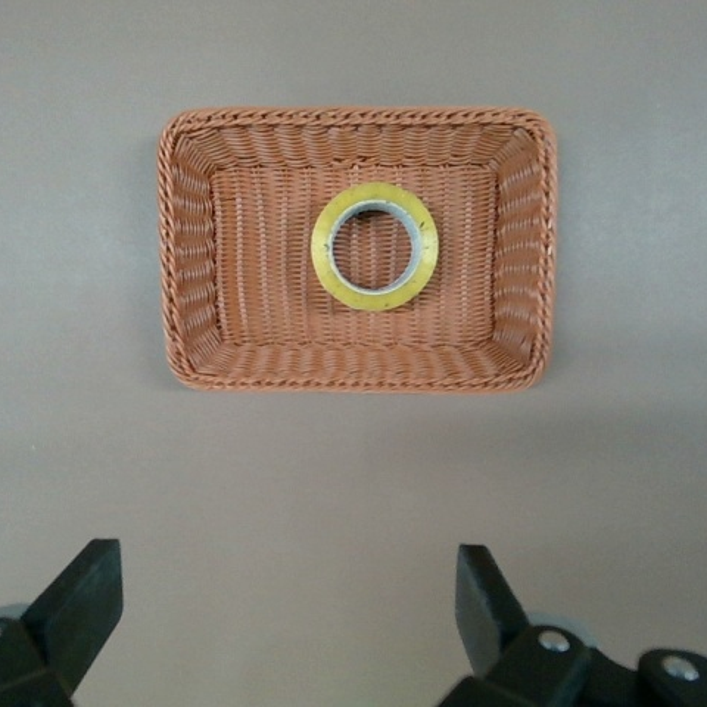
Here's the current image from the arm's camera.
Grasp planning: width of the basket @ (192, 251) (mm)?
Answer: around 245 mm
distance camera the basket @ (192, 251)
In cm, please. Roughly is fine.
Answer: around 53 cm
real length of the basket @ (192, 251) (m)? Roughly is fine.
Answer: around 0.34 m
